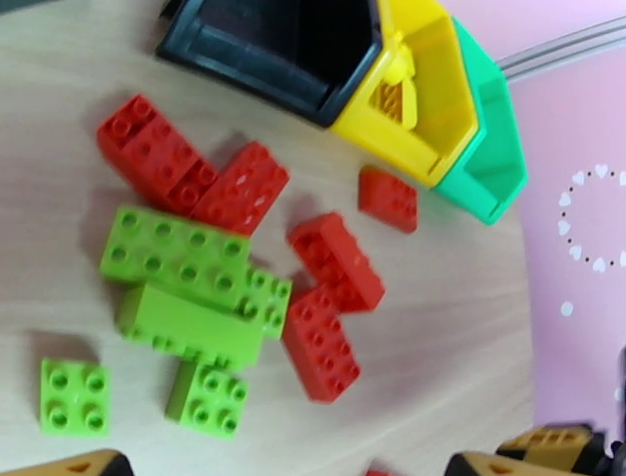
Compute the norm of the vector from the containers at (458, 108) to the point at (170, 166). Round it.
24 cm

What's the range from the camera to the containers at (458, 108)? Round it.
32 cm

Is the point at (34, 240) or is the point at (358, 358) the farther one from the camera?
the point at (358, 358)

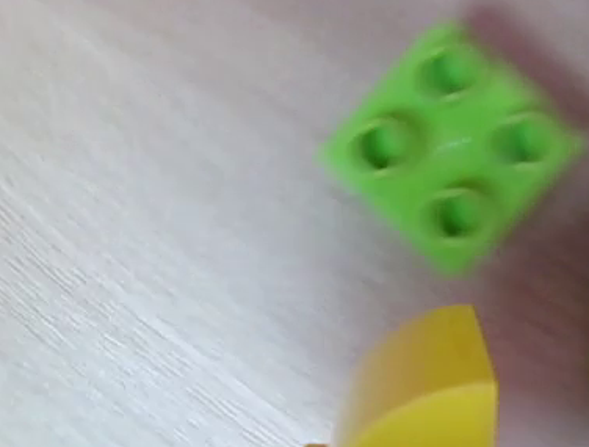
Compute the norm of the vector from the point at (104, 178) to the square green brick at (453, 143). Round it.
8 cm

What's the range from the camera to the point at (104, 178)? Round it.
14 cm

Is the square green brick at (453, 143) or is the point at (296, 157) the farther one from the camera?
the point at (296, 157)

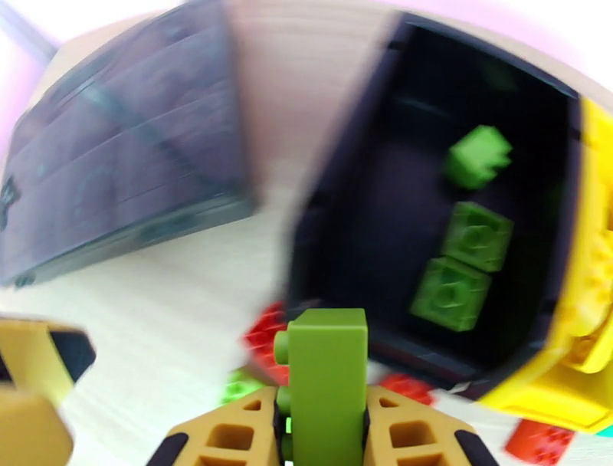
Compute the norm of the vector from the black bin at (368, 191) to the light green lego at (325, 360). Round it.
14 cm

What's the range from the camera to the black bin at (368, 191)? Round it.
20 cm

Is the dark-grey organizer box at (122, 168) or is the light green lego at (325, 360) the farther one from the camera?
the dark-grey organizer box

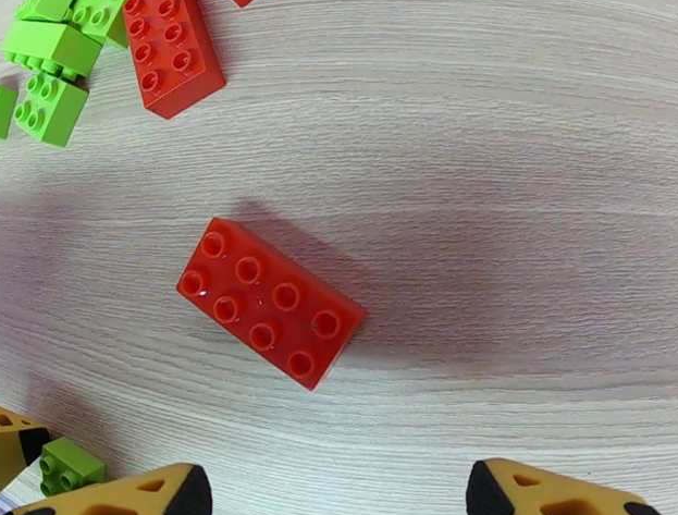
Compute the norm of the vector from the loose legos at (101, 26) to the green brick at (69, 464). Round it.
21 cm

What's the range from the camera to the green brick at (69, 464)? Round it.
18 cm

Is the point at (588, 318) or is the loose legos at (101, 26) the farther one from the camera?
the loose legos at (101, 26)

